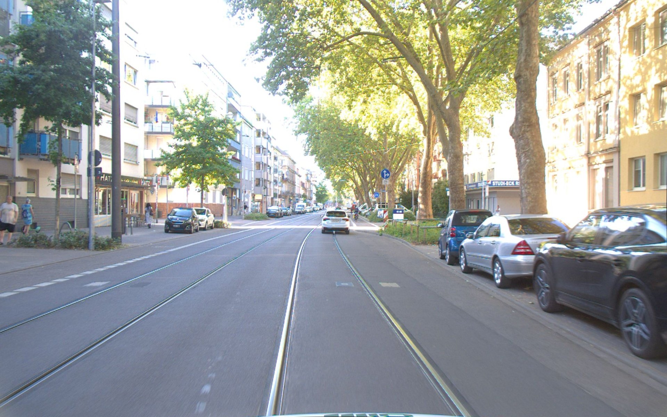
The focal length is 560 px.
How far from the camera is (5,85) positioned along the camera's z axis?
1859 cm

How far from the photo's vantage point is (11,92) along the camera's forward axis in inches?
747

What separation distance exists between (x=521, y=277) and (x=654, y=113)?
74.5 ft

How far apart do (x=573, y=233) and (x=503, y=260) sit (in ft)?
10.3

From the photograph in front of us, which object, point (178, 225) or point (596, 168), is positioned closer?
point (178, 225)

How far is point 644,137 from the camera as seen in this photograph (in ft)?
98.9

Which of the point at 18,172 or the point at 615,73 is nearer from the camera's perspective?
the point at 18,172

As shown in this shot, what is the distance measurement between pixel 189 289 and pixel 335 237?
19.3 meters

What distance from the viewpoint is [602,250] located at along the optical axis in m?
6.97

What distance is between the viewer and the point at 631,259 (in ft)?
20.7

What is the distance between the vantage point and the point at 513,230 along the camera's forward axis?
1080 cm

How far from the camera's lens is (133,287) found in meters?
10.9

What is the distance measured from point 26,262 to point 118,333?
35.1 feet

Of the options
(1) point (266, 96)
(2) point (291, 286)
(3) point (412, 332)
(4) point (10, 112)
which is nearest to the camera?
(3) point (412, 332)

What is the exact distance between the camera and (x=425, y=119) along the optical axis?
4556cm

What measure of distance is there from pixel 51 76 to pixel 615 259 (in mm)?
18353

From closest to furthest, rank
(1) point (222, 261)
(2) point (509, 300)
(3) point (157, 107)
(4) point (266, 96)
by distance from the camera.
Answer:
(2) point (509, 300) < (1) point (222, 261) < (4) point (266, 96) < (3) point (157, 107)

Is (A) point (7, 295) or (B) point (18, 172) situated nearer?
(A) point (7, 295)

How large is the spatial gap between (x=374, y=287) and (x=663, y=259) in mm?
5894

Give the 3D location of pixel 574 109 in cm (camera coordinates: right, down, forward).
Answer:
(1663, -643, 3965)

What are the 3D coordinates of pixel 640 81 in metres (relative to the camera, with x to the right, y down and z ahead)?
(16.42, -6.42, 30.60)

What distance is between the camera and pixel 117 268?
1464cm

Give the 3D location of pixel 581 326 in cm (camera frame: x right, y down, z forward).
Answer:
(330, 157, 763)
